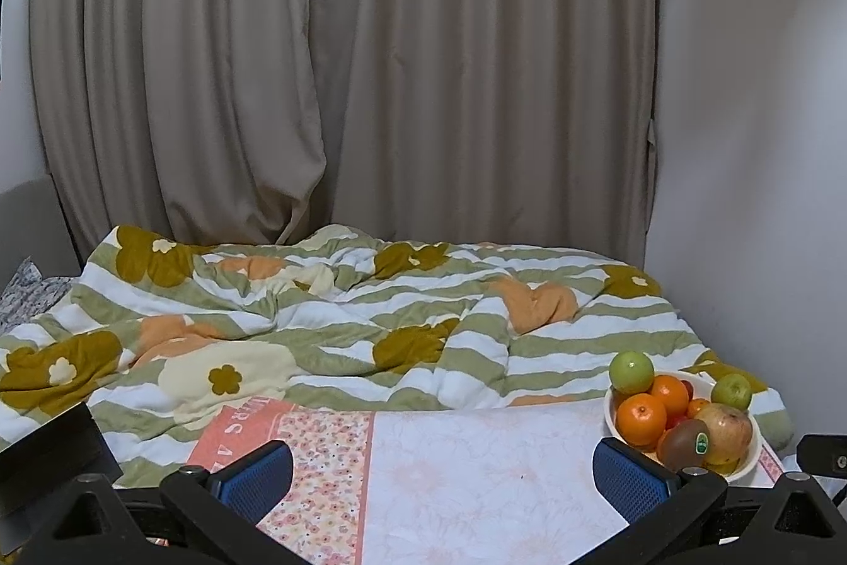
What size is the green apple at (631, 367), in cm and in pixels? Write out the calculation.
Actual span ≈ 5.0 cm
Opposite edges: (631, 351), (631, 395)
Span in the image = 395 - 351 = 44 px
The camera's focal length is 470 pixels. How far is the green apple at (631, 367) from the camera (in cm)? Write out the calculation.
Distance from the camera = focal length · actual span / span in the image = 470 · 5.0 / 44 = 53.4 cm
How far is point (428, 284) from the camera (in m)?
1.242
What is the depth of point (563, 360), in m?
0.984
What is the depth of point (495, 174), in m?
1.511
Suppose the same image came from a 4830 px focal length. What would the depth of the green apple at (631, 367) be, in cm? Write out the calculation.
Distance from the camera = focal length · actual span / span in the image = 4830 · 5.0 / 44 = 548.9 cm
